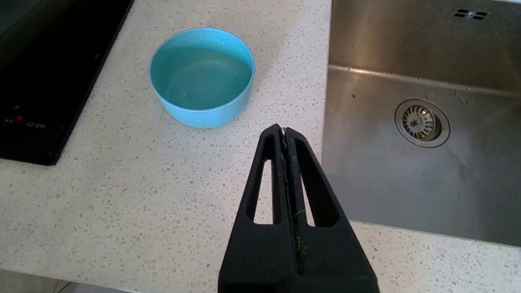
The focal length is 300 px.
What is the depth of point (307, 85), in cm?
34.8
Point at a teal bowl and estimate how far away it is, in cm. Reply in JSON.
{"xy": [202, 67], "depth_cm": 34.6}
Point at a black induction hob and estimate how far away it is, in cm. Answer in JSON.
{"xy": [21, 112], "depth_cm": 33.2}
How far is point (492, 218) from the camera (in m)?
0.409
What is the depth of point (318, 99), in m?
0.339
